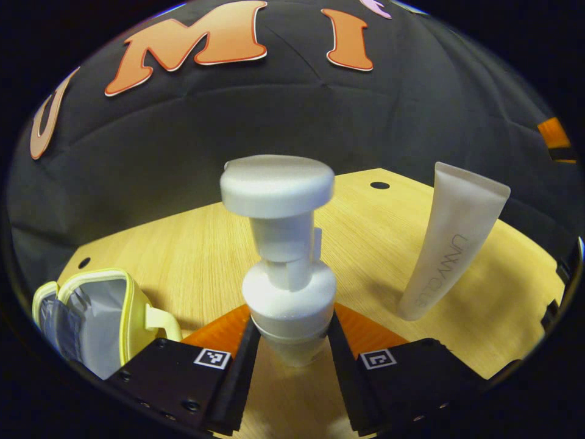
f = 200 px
Of the point at 284,327 and the wooden table at 197,244, which sits deeper in the scene? -> My answer is the wooden table at 197,244.
Can you tell how far the white tube at 453,238 is from the camera? -> It's 96mm away.
From the viewpoint of this shot, is the white pump bottle at 285,268 under 50mm away? -> No.
I'm trying to tell which is farther from the camera, the point at 242,357 or the point at 410,313. -> It would be the point at 410,313.
Estimate how far from the lens the point at 425,205 is. -> 379mm from the camera.
